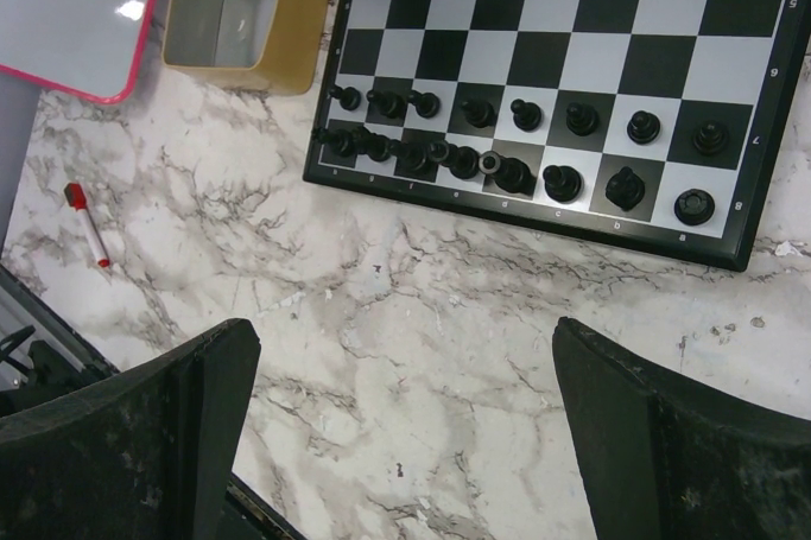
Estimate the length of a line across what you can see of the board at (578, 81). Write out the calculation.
Actual size ≈ 28.1 cm
Opposite edges: (332, 31), (785, 124)
Apparent size = √((785 − 332)² + (124 − 31)²) = 462 px
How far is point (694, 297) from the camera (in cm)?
26.6
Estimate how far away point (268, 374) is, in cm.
40.7
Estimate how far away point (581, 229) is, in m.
0.28
